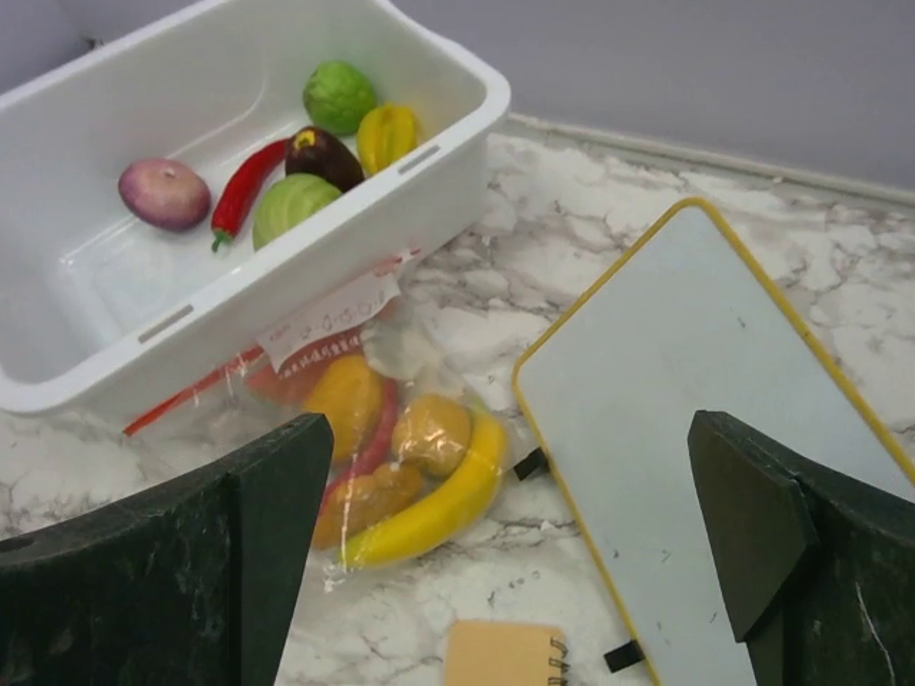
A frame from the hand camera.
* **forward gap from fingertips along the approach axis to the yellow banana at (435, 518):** 0.11 m
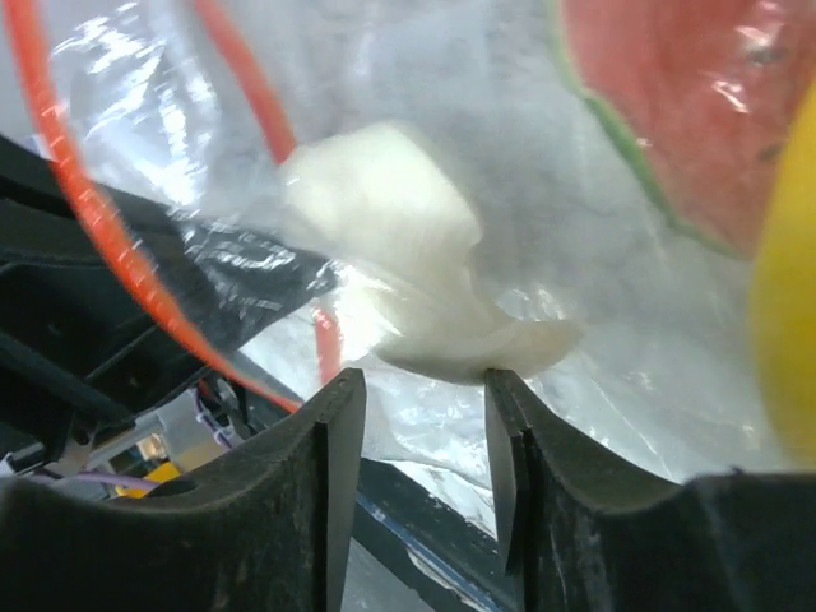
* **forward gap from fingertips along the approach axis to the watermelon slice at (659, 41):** 0.04 m
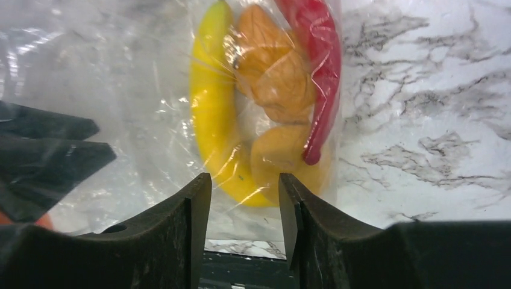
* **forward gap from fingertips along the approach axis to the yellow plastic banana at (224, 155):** 0.04 m
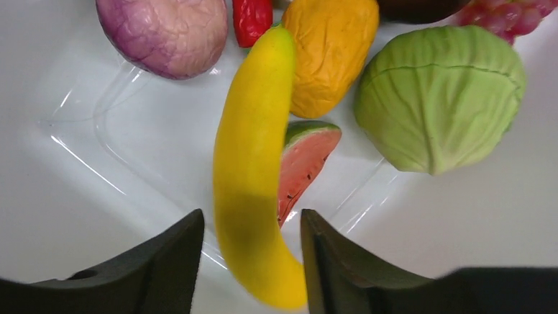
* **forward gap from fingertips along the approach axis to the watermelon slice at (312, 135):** 0.08 m
